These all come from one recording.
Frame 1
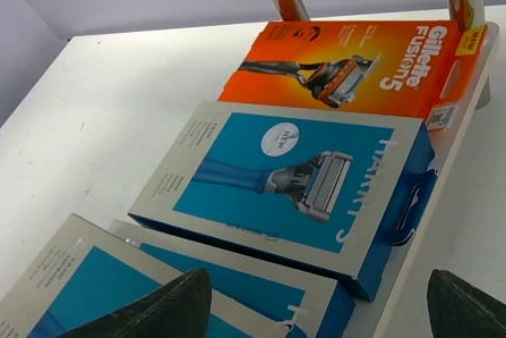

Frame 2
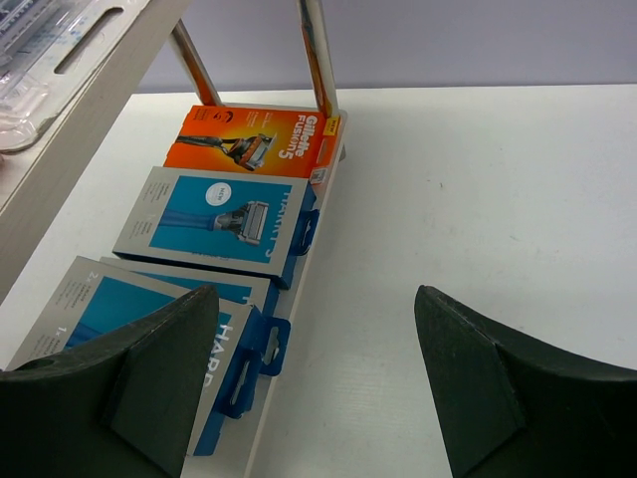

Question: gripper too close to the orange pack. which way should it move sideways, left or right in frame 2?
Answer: right

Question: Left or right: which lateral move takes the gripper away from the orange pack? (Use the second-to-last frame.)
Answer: left

